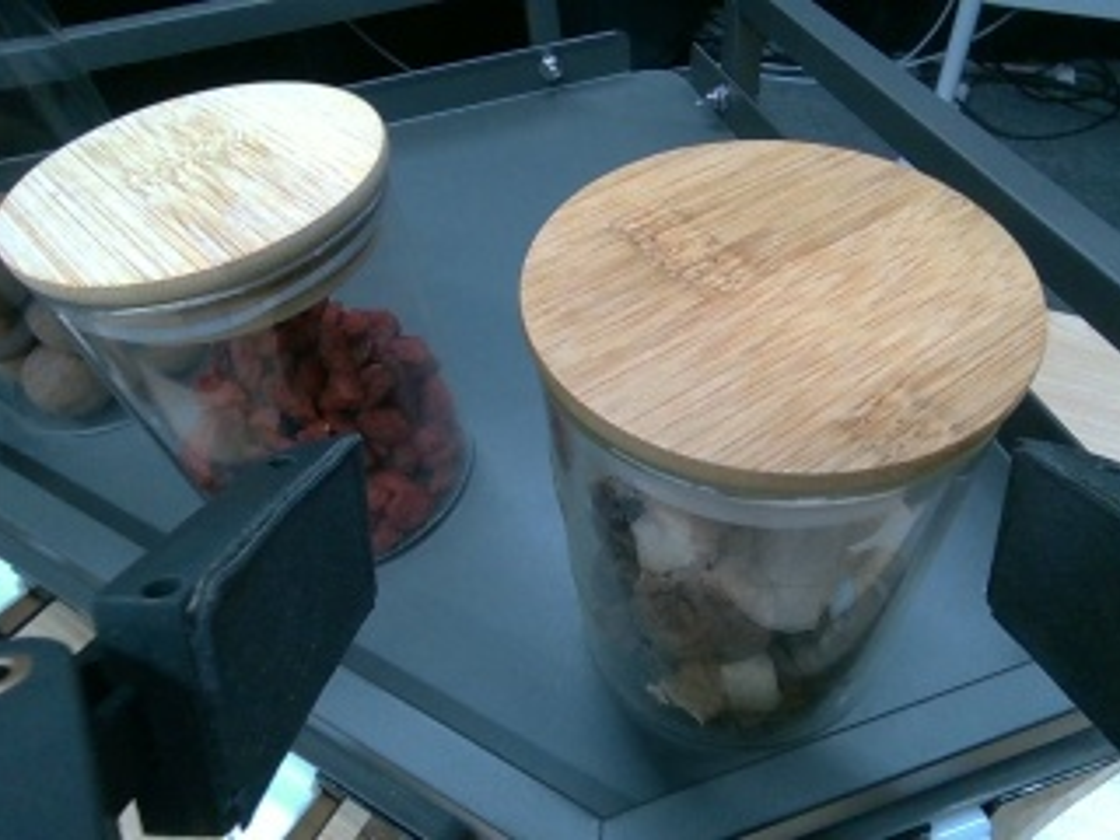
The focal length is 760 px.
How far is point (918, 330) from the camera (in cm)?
9.2
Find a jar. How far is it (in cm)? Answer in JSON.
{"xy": [187, 229], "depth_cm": 12.1}
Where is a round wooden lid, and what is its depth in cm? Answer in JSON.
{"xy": [211, 183], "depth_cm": 13.0}
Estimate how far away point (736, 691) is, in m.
0.123
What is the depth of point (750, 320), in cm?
9.5
